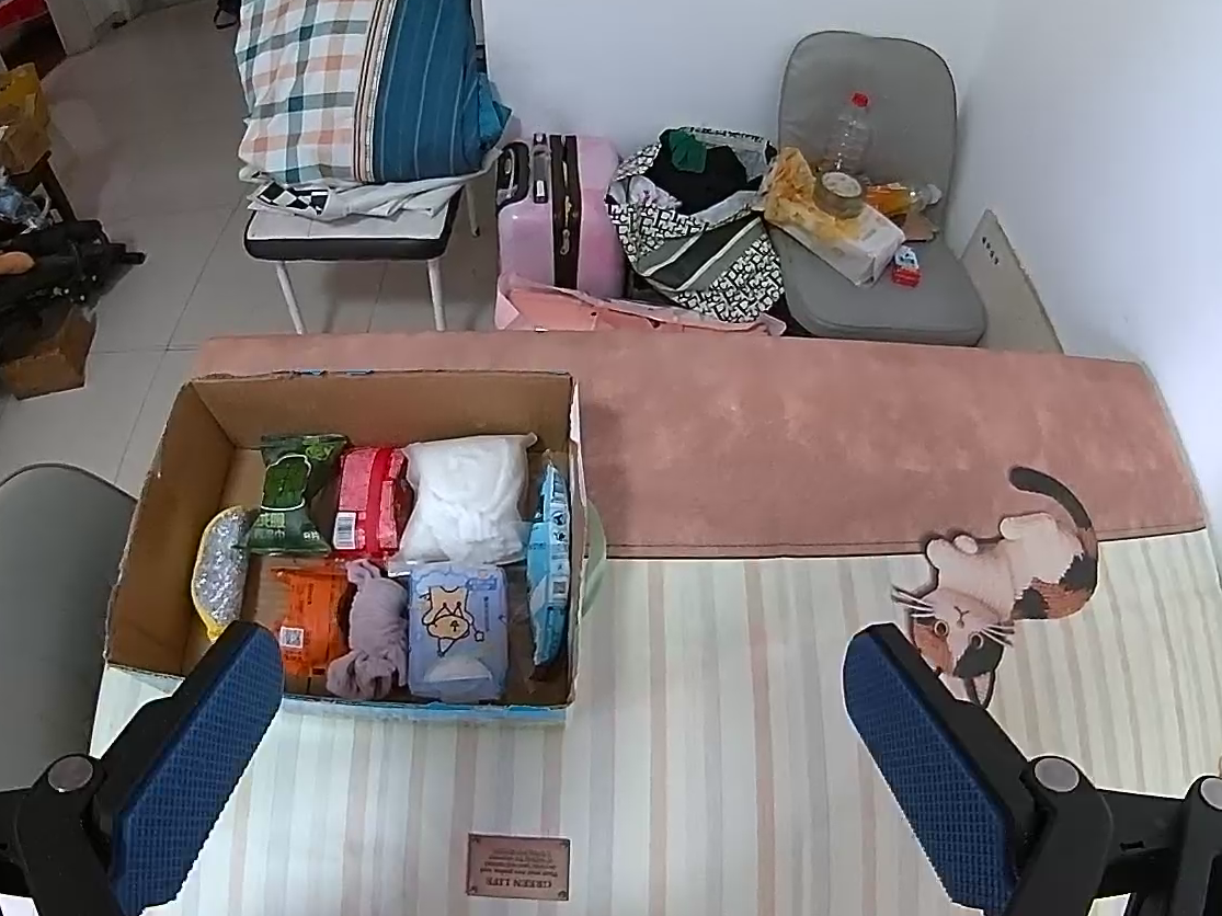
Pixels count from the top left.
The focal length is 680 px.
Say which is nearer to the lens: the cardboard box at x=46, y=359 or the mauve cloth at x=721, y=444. mauve cloth
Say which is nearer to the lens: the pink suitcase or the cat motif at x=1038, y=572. cat motif
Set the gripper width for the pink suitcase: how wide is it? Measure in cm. 18.9
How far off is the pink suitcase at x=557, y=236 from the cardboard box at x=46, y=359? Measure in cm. 144.1
